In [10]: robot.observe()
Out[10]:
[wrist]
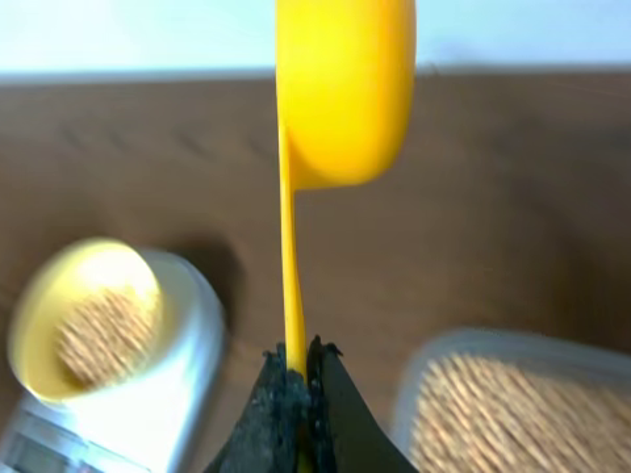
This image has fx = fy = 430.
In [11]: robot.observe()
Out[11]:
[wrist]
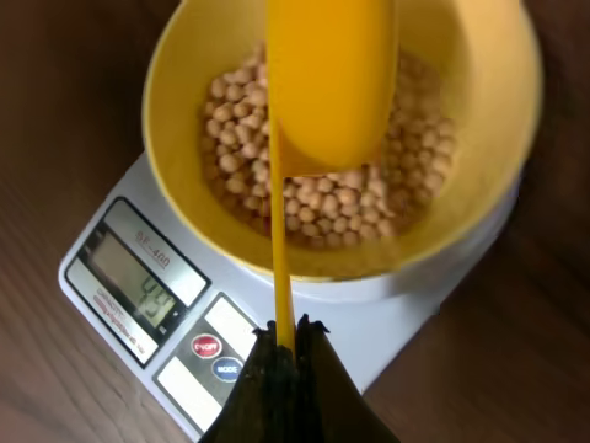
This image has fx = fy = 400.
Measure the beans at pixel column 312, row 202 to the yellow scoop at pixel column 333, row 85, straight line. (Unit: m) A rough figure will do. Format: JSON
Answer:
{"answer_m": 0.05}
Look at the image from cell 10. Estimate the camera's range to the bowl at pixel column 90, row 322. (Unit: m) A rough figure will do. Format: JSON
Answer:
{"answer_m": 0.33}
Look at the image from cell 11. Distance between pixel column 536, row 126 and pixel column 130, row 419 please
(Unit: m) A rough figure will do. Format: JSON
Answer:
{"answer_m": 0.24}
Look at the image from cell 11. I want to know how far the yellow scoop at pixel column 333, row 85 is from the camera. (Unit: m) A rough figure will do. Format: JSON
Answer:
{"answer_m": 0.11}
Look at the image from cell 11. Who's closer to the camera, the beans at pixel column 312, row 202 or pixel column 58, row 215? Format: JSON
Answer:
{"answer": "beans at pixel column 312, row 202"}
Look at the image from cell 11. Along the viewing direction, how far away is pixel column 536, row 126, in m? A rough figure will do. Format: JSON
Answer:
{"answer_m": 0.19}
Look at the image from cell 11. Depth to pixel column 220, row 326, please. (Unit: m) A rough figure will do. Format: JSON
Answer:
{"answer_m": 0.18}
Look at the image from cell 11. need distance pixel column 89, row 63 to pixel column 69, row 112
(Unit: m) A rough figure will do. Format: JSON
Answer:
{"answer_m": 0.03}
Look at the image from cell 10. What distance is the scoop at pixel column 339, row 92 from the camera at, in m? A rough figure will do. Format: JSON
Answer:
{"answer_m": 0.11}
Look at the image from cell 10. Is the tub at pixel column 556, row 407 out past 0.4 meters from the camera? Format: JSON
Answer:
{"answer": false}
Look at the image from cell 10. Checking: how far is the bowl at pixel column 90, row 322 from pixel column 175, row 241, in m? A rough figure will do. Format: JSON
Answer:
{"answer_m": 0.12}
